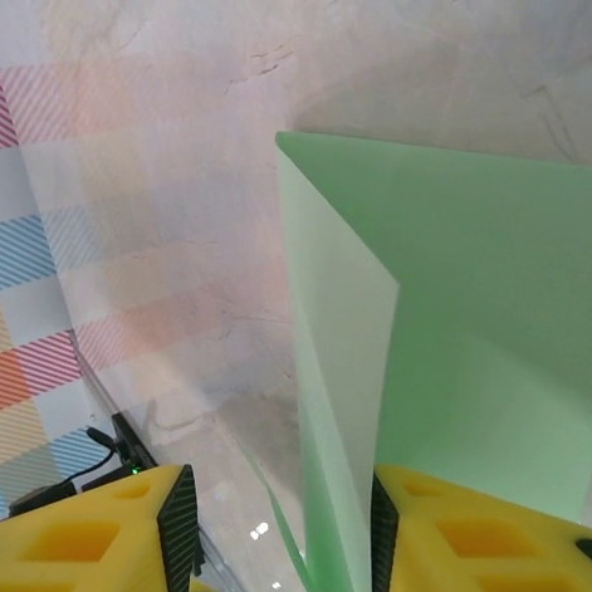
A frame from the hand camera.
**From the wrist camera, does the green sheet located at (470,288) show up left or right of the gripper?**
right

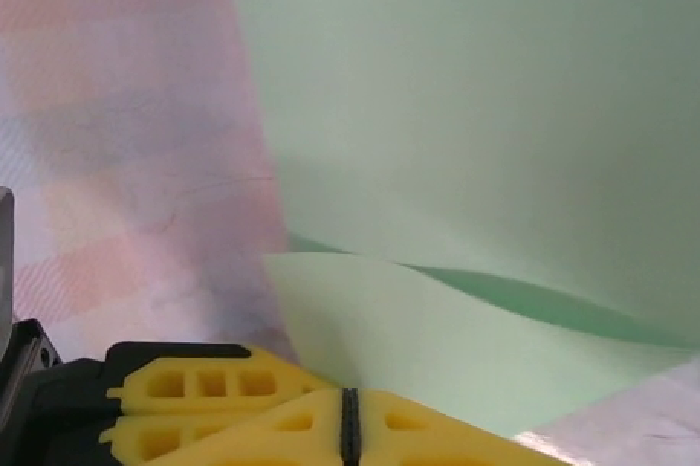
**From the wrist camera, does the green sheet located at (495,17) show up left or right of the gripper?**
right

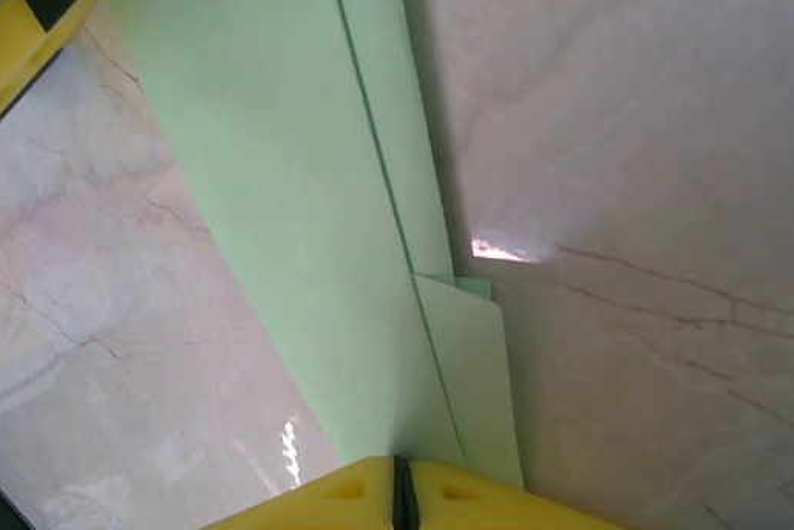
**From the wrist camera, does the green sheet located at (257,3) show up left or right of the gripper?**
left

